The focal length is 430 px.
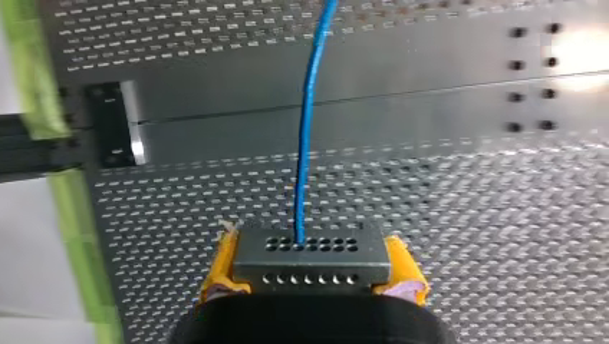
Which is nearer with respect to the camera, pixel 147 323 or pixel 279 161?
pixel 279 161

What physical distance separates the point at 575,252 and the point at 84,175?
0.571 metres

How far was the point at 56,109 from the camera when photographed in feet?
1.700

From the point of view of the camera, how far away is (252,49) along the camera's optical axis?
45.9 cm

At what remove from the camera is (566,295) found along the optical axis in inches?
18.59

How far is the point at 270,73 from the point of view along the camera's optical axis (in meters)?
0.462

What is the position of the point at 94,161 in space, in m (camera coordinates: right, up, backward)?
(-0.259, 0.028, -0.530)

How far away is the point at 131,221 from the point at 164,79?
186 mm

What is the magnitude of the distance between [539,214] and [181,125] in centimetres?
40.1

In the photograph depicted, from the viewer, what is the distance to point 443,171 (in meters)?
0.458

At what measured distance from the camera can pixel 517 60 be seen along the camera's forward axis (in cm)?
41.6

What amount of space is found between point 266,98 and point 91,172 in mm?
244

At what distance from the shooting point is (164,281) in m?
0.561

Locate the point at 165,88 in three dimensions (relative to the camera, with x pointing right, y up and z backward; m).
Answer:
(-0.158, 0.108, -0.488)

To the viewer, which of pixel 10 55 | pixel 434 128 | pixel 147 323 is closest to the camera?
pixel 434 128

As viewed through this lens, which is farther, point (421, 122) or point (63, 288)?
point (63, 288)

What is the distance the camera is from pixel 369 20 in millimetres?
430

